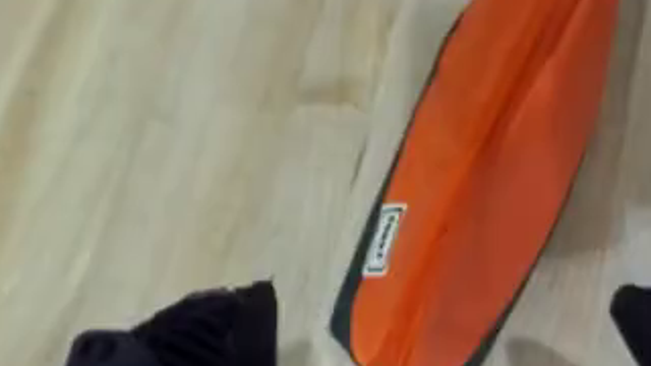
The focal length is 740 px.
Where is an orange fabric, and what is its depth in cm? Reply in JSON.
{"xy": [503, 118], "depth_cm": 33.0}
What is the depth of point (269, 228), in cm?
41.7
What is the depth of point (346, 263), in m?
0.404
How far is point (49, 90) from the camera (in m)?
0.469
